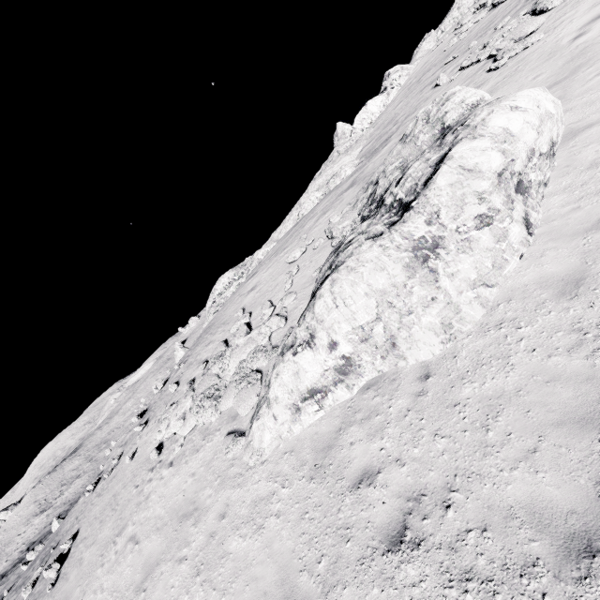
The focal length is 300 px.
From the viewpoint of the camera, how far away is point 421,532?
172 inches

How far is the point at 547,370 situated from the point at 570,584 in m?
2.71

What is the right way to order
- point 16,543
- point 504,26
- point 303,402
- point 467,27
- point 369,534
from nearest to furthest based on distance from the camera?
point 369,534 → point 303,402 → point 504,26 → point 467,27 → point 16,543

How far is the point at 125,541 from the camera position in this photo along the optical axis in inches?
364

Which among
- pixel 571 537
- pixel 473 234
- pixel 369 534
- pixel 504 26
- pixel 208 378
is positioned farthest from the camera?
pixel 504 26

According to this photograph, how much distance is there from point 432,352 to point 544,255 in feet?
10.2

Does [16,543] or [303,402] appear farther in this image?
[16,543]

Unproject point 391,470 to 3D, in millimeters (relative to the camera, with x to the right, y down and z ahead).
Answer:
(1625, 3024, 5332)

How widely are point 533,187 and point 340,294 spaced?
5229 millimetres

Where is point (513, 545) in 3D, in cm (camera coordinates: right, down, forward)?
(259, 298, 364)

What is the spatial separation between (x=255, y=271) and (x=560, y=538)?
19355mm

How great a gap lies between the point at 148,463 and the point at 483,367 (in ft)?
41.1

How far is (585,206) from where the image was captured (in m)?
6.52

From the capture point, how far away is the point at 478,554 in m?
3.79

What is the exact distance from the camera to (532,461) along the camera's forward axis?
4098 mm

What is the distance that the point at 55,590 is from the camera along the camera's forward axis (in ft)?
34.3

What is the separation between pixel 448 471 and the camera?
4.70 metres

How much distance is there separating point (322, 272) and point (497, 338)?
5564 mm

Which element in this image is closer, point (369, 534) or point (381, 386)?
point (369, 534)

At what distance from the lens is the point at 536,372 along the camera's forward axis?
4.88 m

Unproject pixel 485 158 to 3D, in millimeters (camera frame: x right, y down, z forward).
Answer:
(3930, -2995, 6367)

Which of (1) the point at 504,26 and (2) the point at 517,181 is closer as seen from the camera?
(2) the point at 517,181

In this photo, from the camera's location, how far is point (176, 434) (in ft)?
38.7
